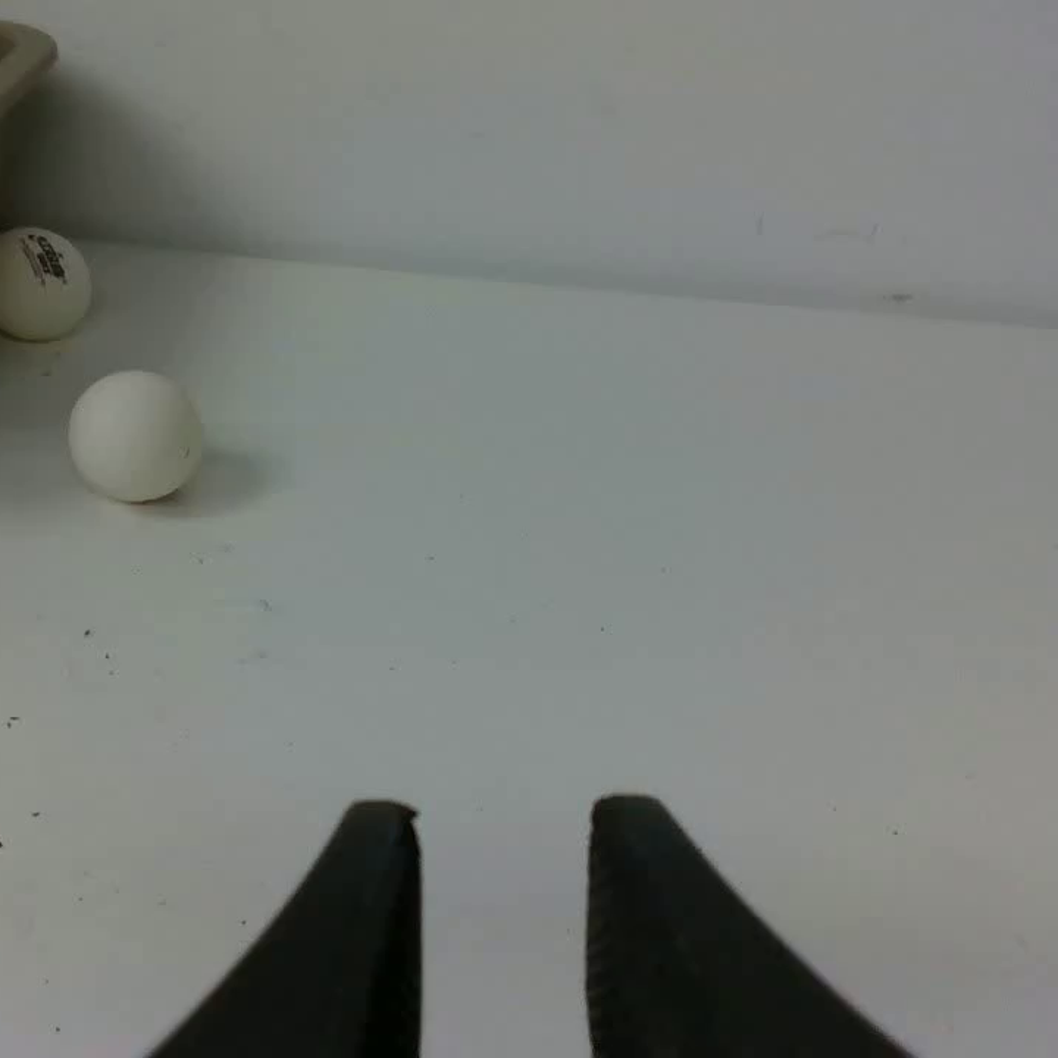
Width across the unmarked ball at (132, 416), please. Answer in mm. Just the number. 40
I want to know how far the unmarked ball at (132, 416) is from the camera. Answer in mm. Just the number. 406
